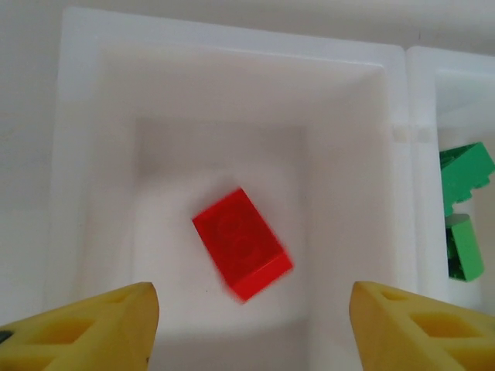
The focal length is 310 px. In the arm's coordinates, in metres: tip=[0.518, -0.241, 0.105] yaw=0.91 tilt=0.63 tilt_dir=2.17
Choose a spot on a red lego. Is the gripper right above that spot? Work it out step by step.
Red lego: pixel (241, 243)
Where the gripper would land: (230, 276)
Error right in the image ≈ 0.005 m
Error up in the image ≈ 0.015 m
Image right, in the arm's axes = (cos(yaw), sin(yaw)) = (cos(0.91), sin(0.91)) = (0.614, 0.790)
Image up, in the arm's axes = (-sin(yaw), cos(yaw)) = (-0.790, 0.614)
Move = error right × image right + error up × image up = 0.005 × (0.614, 0.790) + 0.015 × (-0.790, 0.614) = (-0.009, 0.013) m
New position = tip + move = (0.518, -0.241) + (-0.009, 0.013) = (0.509, -0.228) m
Distance to move = √((-0.009)² + 0.013²) = 0.016 m
Lined up (within 0.02 m)? 0.016 < 0.02, so yes
